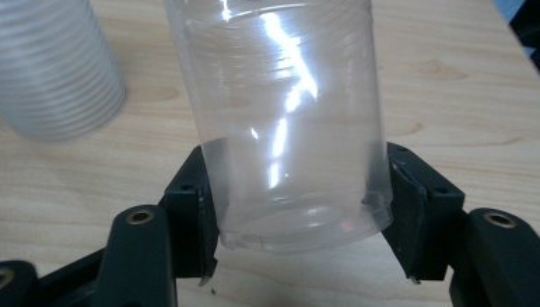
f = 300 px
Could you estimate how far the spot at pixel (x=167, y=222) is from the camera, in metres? 0.067 m.
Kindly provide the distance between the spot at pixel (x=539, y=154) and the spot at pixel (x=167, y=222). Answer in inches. 9.2 in.
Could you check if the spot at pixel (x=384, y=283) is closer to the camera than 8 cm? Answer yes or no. No.
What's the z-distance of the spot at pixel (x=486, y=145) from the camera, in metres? 0.196 m.
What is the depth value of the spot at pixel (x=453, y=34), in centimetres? 27.3 cm.
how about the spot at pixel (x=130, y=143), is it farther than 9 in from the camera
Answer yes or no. No.
